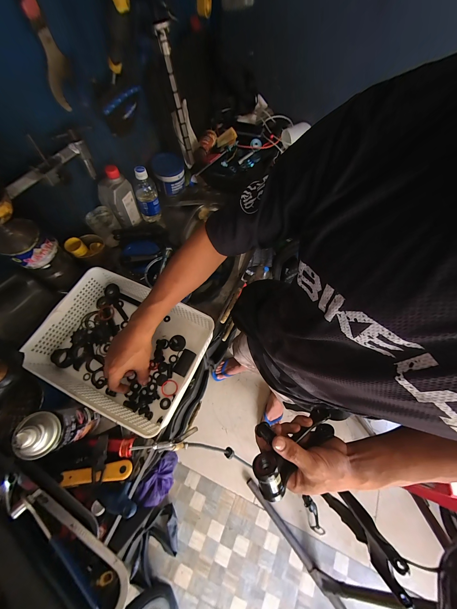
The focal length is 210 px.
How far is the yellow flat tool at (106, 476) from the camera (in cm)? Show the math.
Opposite edges: (60, 482), (133, 468)
Real size across the view ~ 13.8 cm
Size in pixels = sqrt((133 - 60)**2 + (482 - 468)**2) = 74 px
Distance from the camera = focal length * real size / size in pixels = 210 * 13.8 / 74 = 39.2 cm
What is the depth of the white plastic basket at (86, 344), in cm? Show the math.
Opposite edges: (51, 311), (189, 384)
Real size across the view ~ 34.3 cm
Size in pixels = sqrt((189 - 51)**2 + (384 - 311)**2) = 156 px
Distance from the camera = focal length * real size / size in pixels = 210 * 34.3 / 156 = 46.2 cm
